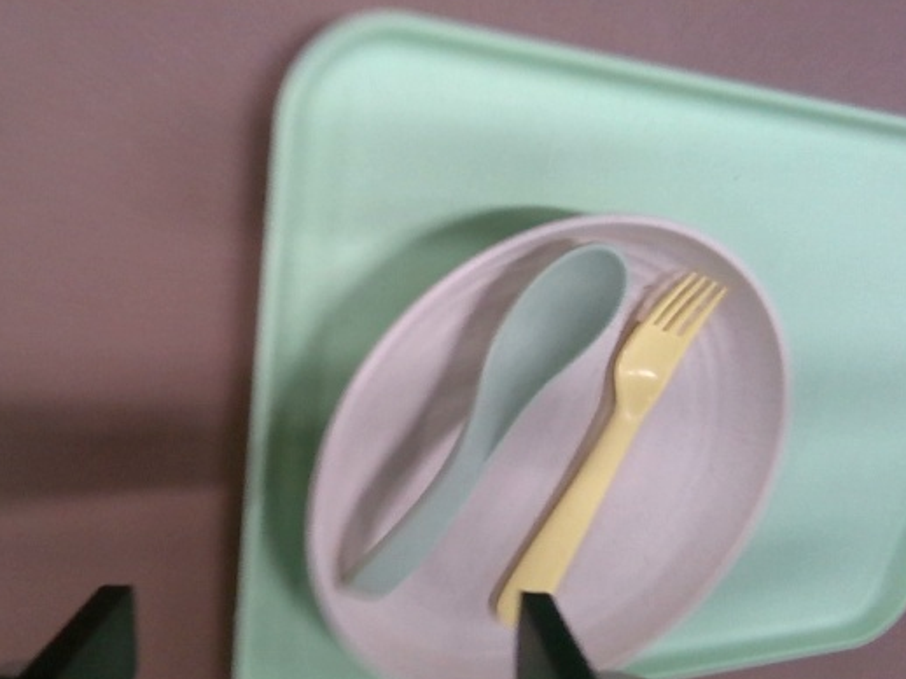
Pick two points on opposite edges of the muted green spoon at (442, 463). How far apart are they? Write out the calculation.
Real size ≈ 14.4 cm
Opposite edges: (347, 585), (611, 248)
Apparent size = √((611 - 347)² + (585 - 248)²) = 428 px
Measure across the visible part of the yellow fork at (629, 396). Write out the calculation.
Real size ≈ 15.4 cm
Opposite edges: (502, 621), (699, 274)
Apparent size = √((699 - 502)² + (621 - 274)²) = 399 px
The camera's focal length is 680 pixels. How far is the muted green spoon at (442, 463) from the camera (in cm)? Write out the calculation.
Distance from the camera = focal length × real size / apparent size = 680 × 14.4 / 428 = 22.9 cm
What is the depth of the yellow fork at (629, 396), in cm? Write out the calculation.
Distance from the camera = focal length × real size / apparent size = 680 × 15.4 / 399 = 26.2 cm
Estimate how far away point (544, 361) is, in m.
0.224
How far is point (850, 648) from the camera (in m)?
0.379
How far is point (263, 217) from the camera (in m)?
0.207
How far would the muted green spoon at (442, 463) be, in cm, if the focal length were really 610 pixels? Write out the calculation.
Distance from the camera = focal length × real size / apparent size = 610 × 14.4 / 428 = 20.5 cm
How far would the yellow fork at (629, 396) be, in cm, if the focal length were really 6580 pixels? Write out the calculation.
Distance from the camera = focal length × real size / apparent size = 6580 × 15.4 / 399 = 254.0 cm
